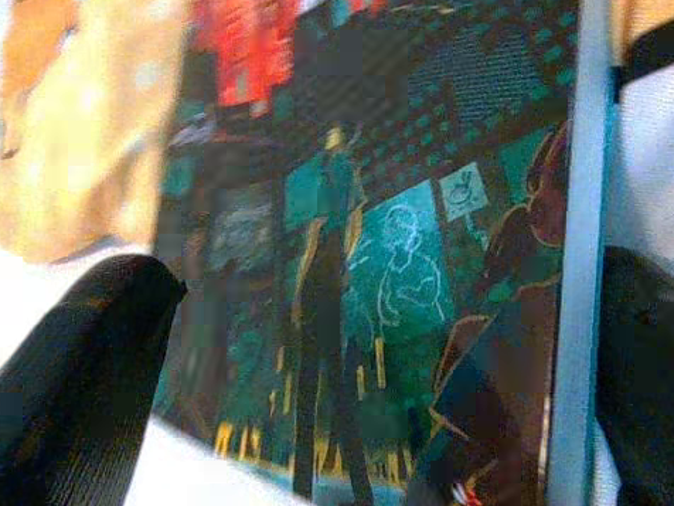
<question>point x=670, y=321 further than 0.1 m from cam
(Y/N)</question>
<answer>N</answer>
